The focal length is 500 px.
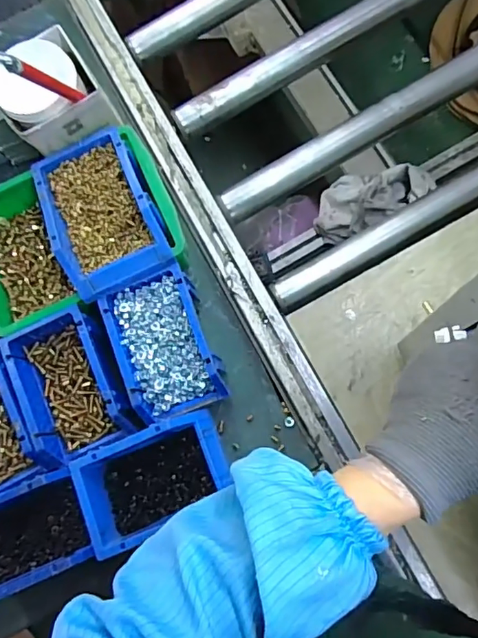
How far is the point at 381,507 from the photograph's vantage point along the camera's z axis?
263 millimetres

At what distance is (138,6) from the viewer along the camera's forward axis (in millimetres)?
1351

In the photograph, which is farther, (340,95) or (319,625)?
(340,95)

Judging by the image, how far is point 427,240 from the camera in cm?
60.9

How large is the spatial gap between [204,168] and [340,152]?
0.79 m

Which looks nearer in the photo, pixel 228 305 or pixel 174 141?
pixel 228 305

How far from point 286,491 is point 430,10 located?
4.769 feet

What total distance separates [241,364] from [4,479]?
30.1cm

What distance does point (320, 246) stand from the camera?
0.91m

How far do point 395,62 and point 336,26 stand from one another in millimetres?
761

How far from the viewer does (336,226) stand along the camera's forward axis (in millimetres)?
866

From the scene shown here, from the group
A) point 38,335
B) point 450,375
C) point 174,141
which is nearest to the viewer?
point 450,375

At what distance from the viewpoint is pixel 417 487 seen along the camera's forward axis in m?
0.26

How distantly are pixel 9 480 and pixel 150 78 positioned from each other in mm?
1145

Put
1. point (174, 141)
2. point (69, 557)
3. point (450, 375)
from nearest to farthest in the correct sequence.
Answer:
point (450, 375) → point (69, 557) → point (174, 141)

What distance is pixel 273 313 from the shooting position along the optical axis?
626mm

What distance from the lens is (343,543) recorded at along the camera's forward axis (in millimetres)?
254

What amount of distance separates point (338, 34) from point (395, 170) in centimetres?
21.7

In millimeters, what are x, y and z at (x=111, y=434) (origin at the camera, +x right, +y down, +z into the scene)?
(-146, 132, 576)

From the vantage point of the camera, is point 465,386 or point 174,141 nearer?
point 465,386

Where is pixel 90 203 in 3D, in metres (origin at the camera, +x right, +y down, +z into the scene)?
(-0.171, -0.134, 0.585)

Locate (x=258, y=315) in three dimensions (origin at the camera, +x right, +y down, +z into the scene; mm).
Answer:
(24, -4, 630)

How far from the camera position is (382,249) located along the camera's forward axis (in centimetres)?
62.6
